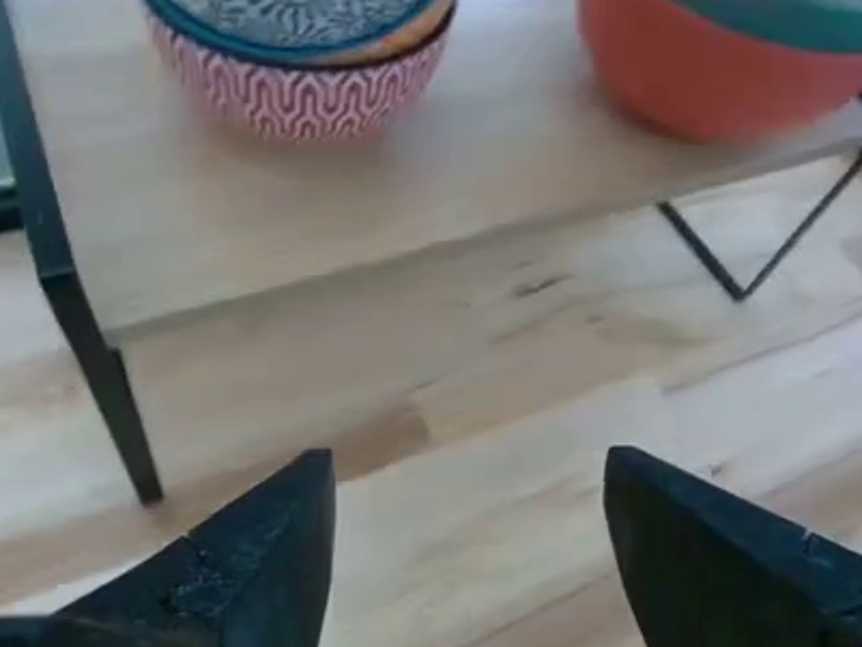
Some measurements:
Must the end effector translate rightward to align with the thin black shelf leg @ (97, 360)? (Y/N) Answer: N
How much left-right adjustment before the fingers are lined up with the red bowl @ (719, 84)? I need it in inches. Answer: Right by 4.7 in
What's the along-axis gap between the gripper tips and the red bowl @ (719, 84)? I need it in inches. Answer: 8.5 in
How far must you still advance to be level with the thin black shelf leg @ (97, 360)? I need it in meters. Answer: 0.128 m
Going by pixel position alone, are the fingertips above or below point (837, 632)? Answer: Above
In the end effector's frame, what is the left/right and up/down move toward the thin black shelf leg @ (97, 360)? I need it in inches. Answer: Left by 4.6 in, then down by 1.0 in
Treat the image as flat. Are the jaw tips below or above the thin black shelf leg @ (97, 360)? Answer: Below
